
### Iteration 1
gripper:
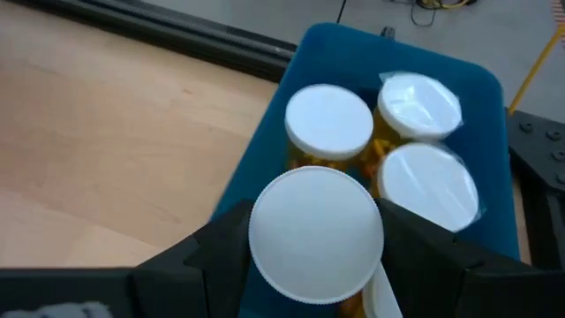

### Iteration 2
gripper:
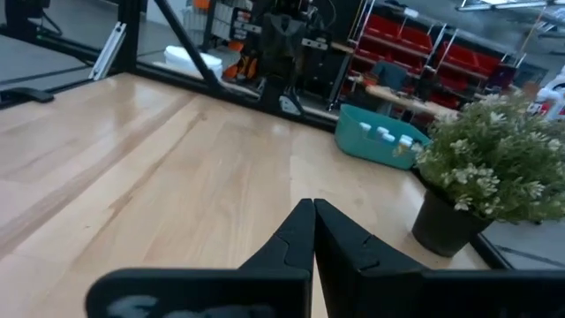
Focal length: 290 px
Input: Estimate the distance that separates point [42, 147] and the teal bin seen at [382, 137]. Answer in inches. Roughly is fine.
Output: 24 inches
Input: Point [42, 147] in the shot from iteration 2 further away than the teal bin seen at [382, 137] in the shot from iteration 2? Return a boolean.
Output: false
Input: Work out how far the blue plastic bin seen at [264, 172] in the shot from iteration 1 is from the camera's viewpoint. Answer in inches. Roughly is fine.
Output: 6 inches
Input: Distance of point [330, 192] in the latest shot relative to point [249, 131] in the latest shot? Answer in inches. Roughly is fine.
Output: 9 inches
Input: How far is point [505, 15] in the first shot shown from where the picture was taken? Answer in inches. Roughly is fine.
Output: 78 inches
